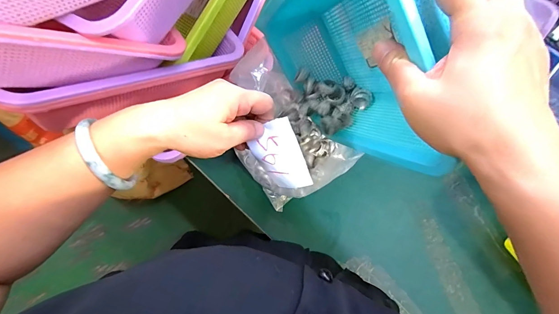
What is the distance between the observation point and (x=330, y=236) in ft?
1.75

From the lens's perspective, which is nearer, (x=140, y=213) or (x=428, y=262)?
(x=428, y=262)

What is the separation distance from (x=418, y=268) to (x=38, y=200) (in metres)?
0.55

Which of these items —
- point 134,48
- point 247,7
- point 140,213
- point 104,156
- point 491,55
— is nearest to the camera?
point 491,55

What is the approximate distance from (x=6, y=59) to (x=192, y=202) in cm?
108.6

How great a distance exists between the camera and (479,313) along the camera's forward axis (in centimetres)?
48.1

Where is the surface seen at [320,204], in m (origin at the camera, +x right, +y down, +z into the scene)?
(0.079, 0.091, 0.548)

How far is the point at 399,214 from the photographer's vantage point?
1.823 feet

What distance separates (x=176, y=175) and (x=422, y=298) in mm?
996

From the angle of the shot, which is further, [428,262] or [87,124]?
[428,262]

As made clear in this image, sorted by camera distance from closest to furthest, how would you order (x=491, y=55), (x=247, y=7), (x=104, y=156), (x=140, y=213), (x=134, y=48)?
(x=491, y=55)
(x=104, y=156)
(x=134, y=48)
(x=247, y=7)
(x=140, y=213)

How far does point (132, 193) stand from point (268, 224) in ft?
2.58

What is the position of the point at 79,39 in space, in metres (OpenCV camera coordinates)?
(-0.180, -0.106, 0.257)

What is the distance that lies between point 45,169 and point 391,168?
55.7 cm

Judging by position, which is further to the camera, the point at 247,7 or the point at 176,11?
the point at 247,7

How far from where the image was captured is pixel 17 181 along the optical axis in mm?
209

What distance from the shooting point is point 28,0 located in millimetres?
228

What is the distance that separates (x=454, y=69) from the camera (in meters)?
0.15

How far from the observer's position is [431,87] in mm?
156

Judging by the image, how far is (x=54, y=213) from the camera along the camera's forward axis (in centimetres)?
22.5

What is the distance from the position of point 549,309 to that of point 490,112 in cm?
13.6

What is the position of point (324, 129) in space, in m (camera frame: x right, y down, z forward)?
(0.062, -0.037, 0.389)

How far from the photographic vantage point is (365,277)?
0.51 meters
